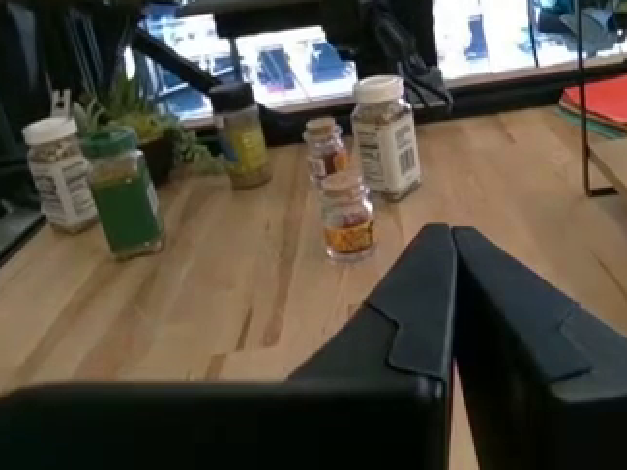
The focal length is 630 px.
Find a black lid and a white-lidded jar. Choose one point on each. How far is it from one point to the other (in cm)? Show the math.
Black lid: pixel (233, 93), depth ≈ 65.5 cm
White-lidded jar: pixel (60, 167), depth ≈ 58.4 cm
Difference across the image ≈ 16.2 cm
Depth difference = 65.5 - 58.4 = 7.1 cm
Straight-line distance = √(difference across the image² + depth difference²) = √(16.2² + 7.1²) = 17.7 cm
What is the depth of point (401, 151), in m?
0.563
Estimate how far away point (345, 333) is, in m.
0.068
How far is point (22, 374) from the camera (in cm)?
40.6
